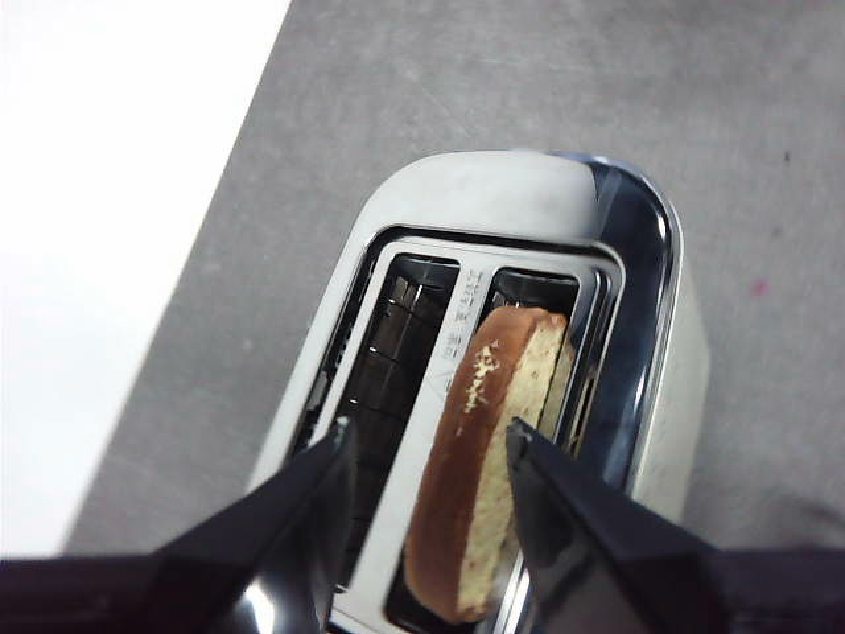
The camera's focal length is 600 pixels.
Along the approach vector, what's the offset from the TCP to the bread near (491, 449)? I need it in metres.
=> Approximately 0.038 metres.
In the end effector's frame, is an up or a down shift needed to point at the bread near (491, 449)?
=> Shift down.
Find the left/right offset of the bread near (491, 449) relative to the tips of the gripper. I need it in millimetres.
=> Should be 18 millimetres to the right.
